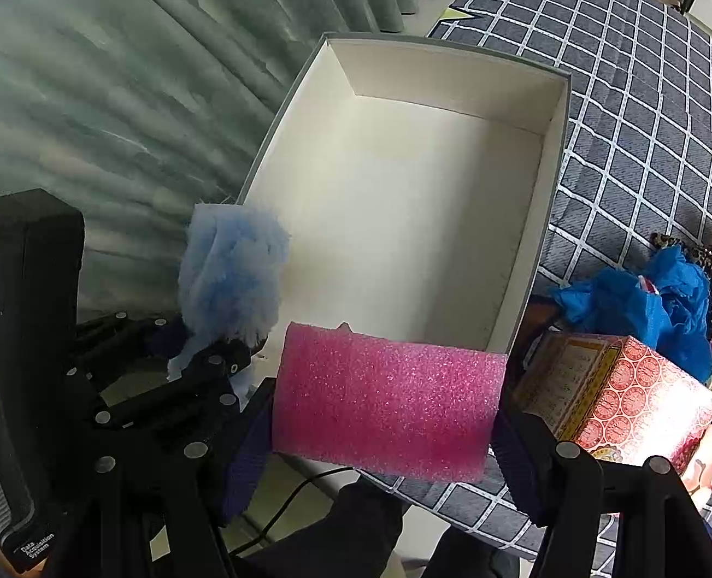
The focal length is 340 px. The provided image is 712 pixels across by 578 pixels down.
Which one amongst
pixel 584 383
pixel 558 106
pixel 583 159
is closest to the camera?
pixel 584 383

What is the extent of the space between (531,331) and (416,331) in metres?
0.098

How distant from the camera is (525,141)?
260 mm

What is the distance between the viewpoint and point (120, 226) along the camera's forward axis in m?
0.610

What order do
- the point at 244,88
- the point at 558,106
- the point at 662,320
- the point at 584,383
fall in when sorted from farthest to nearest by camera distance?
the point at 244,88 > the point at 558,106 > the point at 662,320 > the point at 584,383

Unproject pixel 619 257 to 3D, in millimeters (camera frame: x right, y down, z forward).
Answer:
(229, -29, 228)

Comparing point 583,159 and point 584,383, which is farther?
point 583,159

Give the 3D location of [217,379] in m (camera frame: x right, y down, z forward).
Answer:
(-0.061, 0.039, 0.135)

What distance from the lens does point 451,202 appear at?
27.7 centimetres

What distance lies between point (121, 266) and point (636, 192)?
0.925 metres

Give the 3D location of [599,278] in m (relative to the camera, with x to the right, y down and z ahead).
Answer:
(0.152, -0.007, 0.171)

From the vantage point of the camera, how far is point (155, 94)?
50.1cm

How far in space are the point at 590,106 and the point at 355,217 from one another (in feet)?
0.880

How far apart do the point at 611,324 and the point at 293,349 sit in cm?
18.1

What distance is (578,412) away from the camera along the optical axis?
120mm

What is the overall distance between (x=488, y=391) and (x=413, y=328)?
0.186 m

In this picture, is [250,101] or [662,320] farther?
[250,101]

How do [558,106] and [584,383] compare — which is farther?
[558,106]

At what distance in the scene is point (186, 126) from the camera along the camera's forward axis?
60.9cm

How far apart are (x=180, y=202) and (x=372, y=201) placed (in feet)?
2.026

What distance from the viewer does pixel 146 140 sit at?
0.556 meters

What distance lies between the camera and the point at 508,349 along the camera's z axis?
0.538ft

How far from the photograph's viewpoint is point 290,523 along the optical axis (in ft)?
1.980
